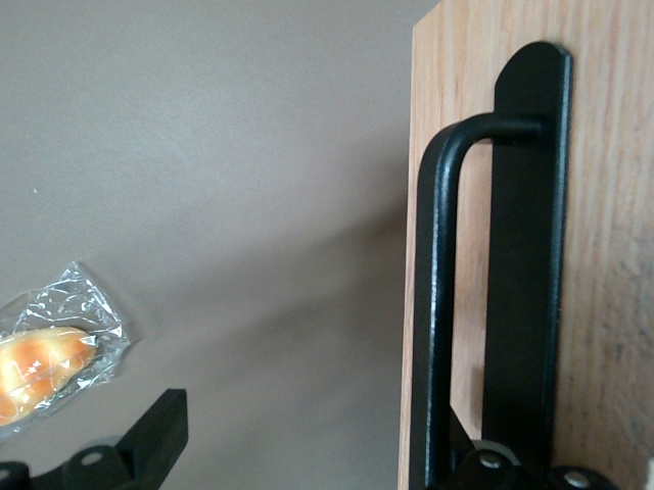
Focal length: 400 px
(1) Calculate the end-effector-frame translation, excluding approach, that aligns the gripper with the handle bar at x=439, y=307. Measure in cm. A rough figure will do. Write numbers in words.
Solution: right: four centimetres / up: five centimetres
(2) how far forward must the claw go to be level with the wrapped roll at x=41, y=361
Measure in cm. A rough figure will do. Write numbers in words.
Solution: eleven centimetres
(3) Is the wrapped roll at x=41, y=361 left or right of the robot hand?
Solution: left
